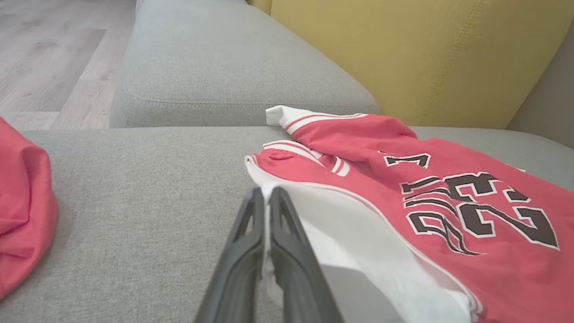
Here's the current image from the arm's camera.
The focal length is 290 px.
which one is more distant the surface at 64,123 or the surface at 278,136
=> The surface at 64,123.
Who is nearer to the camera, the surface at 54,116 or the surface at 187,254?
=> The surface at 187,254.
How far is the surface at 422,233 located from the surface at 54,116 in cm?
=> 118.5 cm.
Need depth of the surface at 422,233 from the camera. (Unit: cm)
=> 23.0 cm.
